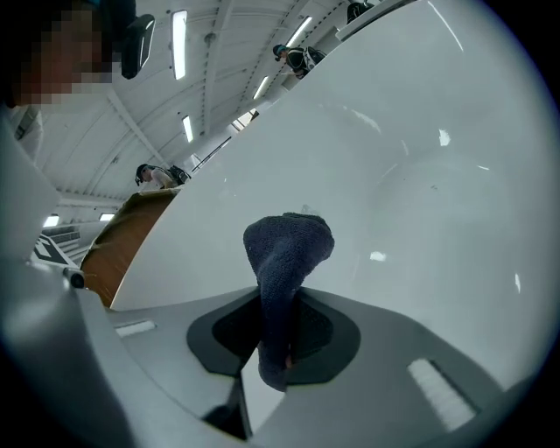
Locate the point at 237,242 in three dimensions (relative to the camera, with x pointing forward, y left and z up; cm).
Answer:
(24.0, 7.8, -4.0)

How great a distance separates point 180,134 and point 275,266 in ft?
15.762

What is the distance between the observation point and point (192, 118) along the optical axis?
9.143 feet

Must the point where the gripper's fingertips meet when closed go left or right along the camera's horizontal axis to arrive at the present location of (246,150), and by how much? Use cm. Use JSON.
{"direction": "left", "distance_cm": 6.3}

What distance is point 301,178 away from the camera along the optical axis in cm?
30.8

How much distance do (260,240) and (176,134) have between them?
4.653 m

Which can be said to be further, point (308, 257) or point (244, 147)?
point (244, 147)

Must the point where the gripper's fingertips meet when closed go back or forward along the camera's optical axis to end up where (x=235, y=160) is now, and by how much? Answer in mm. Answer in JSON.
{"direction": "forward", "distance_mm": 138}

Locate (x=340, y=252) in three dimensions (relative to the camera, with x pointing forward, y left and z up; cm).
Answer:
(30.3, -15.1, -7.5)

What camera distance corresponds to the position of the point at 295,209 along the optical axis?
29.1 cm

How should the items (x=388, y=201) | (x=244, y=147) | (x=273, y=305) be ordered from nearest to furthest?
(x=273, y=305) → (x=244, y=147) → (x=388, y=201)

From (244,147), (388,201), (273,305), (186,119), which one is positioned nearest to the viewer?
(273,305)

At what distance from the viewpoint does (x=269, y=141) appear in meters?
0.287

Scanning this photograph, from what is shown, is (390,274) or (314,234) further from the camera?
(390,274)

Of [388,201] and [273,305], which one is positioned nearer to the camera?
[273,305]

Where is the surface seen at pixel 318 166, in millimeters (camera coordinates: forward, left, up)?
(332, -106, 148)

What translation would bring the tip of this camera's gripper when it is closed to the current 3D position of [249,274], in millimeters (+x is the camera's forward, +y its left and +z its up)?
(131, 49, -47)

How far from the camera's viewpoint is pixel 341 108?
39.1 centimetres

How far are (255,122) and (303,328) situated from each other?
0.384 meters

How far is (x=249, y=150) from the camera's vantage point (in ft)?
0.860

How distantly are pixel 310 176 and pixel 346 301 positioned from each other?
30.1 centimetres

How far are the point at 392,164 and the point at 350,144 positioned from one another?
0.628ft

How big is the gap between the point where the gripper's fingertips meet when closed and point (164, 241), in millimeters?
185

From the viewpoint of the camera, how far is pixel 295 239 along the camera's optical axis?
87 mm

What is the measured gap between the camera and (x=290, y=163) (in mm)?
304

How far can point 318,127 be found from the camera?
36.1 cm

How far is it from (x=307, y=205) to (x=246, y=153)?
0.178 m
